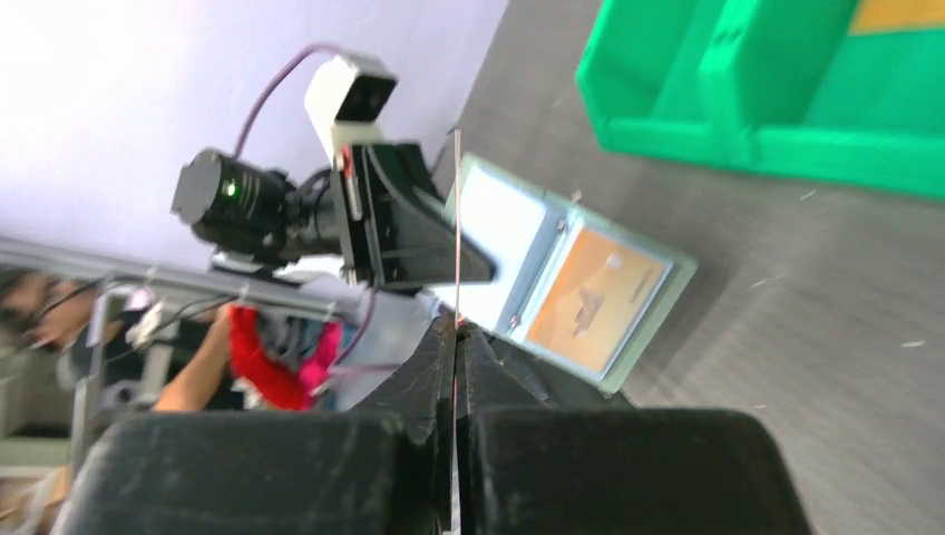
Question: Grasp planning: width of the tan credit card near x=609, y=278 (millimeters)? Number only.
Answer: 52

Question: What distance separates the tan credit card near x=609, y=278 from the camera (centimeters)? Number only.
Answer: 28.3

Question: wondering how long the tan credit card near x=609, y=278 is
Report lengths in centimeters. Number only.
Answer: 8.1

